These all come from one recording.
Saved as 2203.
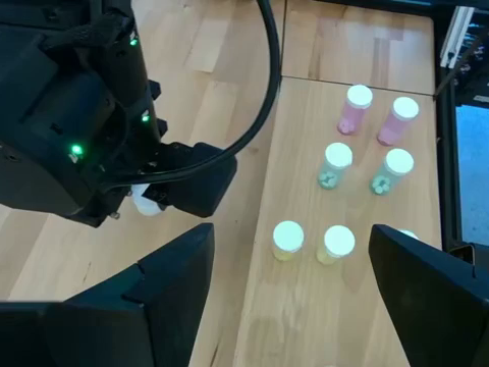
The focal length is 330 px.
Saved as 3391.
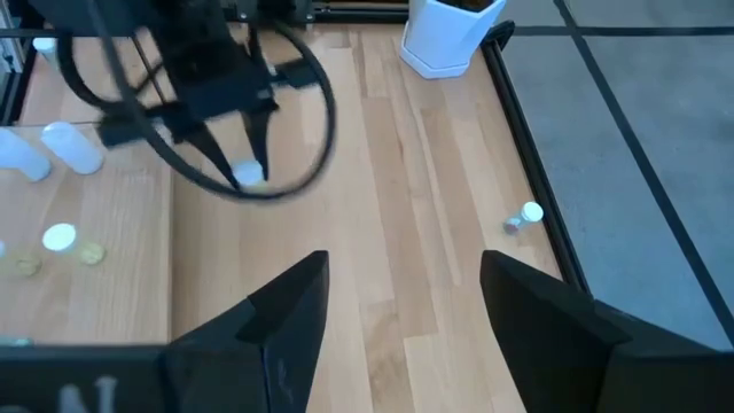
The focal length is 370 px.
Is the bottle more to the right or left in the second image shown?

right

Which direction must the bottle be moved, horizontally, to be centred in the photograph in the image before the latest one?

left

